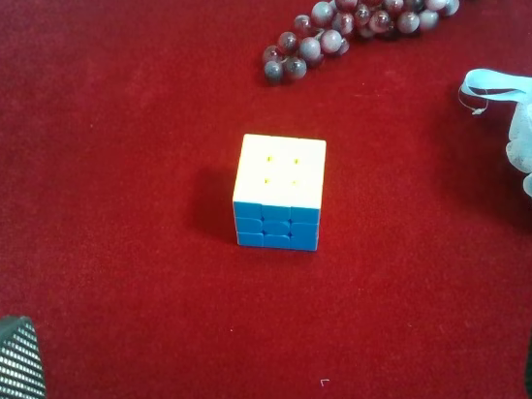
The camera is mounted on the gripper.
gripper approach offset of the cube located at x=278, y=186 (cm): 25
